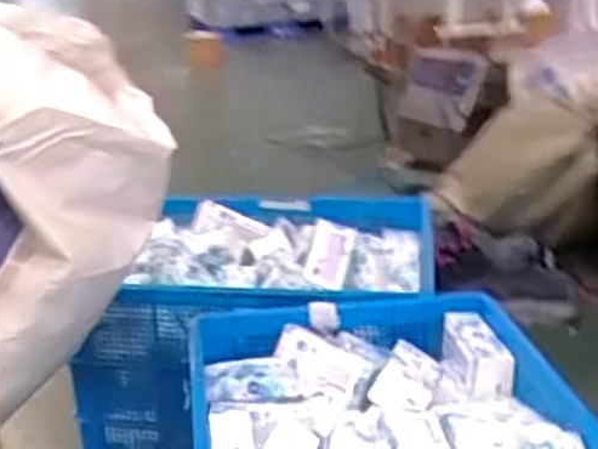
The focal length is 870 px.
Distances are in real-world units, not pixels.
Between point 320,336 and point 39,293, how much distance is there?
523 millimetres

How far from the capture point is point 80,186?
4.178 ft

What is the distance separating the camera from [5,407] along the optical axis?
1298mm

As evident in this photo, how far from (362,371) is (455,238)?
108.0cm

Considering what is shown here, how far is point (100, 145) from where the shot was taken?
4.039 ft

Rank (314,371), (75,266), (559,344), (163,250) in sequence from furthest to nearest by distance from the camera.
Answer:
1. (559,344)
2. (163,250)
3. (314,371)
4. (75,266)

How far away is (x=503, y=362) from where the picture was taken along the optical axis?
146.3 centimetres

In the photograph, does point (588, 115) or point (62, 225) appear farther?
point (588, 115)

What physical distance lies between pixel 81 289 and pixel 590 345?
1.419 meters

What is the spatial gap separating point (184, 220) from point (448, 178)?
3.556ft

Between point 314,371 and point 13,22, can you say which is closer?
point 13,22

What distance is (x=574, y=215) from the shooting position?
2.634 m

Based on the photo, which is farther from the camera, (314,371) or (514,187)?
(514,187)

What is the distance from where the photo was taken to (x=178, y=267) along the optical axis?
1.701 metres

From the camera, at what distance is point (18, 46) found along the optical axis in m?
1.200

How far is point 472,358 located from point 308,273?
0.366 metres

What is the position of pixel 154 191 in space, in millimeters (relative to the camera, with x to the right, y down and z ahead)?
(-222, -51, 1325)

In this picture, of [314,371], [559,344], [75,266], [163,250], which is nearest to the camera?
[75,266]

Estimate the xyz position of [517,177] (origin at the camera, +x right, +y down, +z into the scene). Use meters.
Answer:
(0.603, -0.131, 2.526)

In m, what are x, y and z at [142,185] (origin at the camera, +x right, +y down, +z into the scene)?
(-0.237, -0.060, 1.303)

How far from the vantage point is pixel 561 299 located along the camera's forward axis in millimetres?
2480

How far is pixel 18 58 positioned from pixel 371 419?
76.1 centimetres

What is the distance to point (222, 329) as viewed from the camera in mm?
1497
